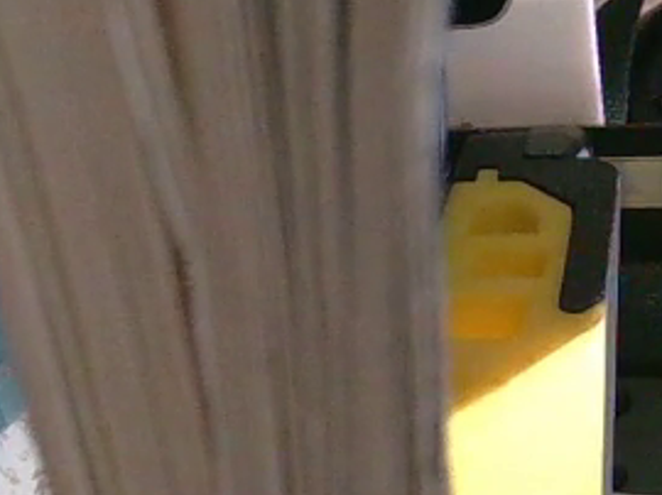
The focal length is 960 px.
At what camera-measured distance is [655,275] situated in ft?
0.561

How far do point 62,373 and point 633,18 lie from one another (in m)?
0.225

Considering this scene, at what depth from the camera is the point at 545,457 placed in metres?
0.118

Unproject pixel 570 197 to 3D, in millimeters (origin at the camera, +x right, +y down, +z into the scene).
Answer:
(35, -7, 142)

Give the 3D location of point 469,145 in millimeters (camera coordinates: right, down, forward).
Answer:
(23, -17, 160)

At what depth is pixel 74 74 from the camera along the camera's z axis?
0.046 meters

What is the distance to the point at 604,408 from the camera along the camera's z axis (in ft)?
0.396

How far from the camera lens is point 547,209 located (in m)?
0.140

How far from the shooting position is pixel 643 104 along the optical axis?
0.238m

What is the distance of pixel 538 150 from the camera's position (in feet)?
0.509

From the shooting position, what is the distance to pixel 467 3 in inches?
6.61

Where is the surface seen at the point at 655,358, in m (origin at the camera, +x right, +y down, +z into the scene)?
(0.059, 0.020, 0.175)

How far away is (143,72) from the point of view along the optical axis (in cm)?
4.6
